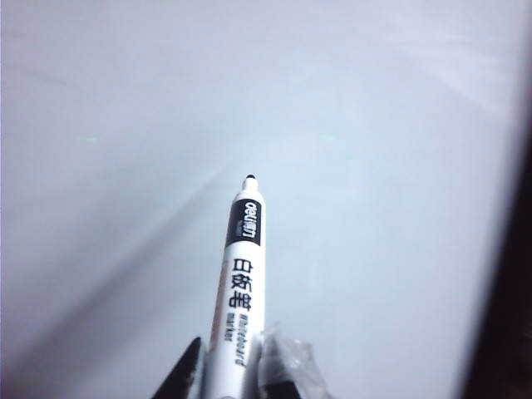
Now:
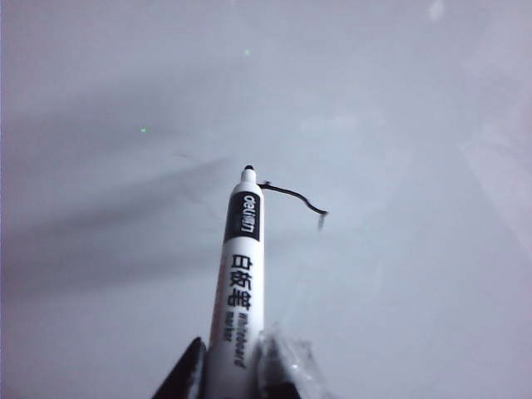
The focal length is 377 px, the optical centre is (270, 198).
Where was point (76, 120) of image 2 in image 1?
out of view
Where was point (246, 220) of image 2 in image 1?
moved
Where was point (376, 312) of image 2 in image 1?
[241, 113]
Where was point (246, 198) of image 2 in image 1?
moved
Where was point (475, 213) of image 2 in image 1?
out of view
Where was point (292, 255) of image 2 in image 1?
[151, 95]
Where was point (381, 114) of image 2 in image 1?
out of view
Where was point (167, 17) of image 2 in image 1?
out of view
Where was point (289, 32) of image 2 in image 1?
out of view
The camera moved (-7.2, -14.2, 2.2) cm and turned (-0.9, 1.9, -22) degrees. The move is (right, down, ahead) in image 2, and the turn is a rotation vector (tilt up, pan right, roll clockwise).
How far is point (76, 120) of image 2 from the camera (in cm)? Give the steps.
Match in image 1: out of view, so can't triangulate
Depth ≈ 24.8 cm
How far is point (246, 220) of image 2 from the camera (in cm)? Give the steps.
Match in image 1: it moved, so can't triangulate
Depth ≈ 11.8 cm
